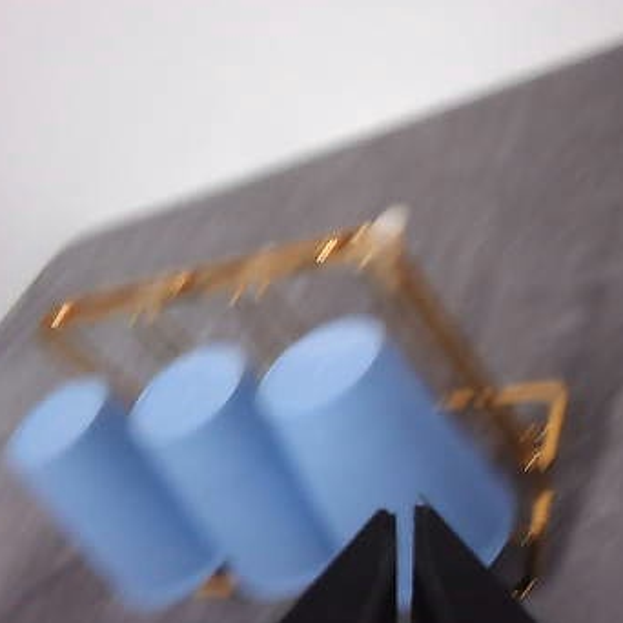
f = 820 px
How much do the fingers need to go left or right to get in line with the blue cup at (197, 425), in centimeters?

8.6 left

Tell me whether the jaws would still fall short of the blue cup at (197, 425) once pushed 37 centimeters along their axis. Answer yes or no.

No

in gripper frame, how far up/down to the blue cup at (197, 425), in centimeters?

8.6 down

